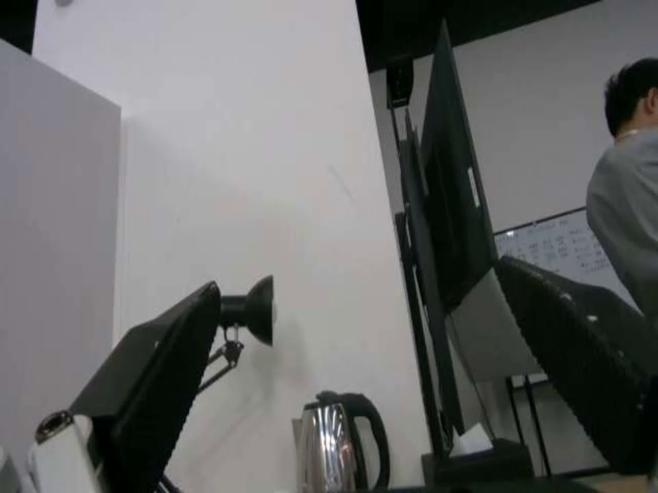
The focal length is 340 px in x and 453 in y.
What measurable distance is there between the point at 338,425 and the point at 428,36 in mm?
3810

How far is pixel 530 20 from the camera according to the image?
351.1cm

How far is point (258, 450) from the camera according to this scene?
85.2cm

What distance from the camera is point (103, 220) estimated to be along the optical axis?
1.032 m

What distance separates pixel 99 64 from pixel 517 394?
322.9 cm

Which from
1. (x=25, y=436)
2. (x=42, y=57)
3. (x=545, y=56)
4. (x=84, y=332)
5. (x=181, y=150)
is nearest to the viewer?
(x=25, y=436)

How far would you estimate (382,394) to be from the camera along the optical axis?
0.831 meters

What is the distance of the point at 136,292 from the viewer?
1026 mm

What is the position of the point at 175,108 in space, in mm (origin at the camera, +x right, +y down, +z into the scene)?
(-525, -364, 1142)

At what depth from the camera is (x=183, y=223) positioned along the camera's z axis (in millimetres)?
1047

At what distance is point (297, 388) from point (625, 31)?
4.321m

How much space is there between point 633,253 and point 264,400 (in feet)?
4.105

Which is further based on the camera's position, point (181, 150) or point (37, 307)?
point (181, 150)

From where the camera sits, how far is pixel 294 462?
0.832 metres

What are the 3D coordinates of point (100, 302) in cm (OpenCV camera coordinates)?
(-67.2, 12.0, 97.3)

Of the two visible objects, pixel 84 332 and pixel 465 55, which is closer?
pixel 84 332

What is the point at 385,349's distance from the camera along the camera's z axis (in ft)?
2.793

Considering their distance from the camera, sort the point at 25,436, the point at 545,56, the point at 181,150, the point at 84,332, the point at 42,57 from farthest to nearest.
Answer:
the point at 545,56, the point at 42,57, the point at 181,150, the point at 84,332, the point at 25,436

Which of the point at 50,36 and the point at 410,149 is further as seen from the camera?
the point at 50,36

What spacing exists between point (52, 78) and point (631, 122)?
6.452 feet

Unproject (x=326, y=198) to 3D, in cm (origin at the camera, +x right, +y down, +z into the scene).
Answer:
(-0.4, -11.1, 97.1)

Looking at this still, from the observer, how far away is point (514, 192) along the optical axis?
124.38 inches

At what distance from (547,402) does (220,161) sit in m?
2.997
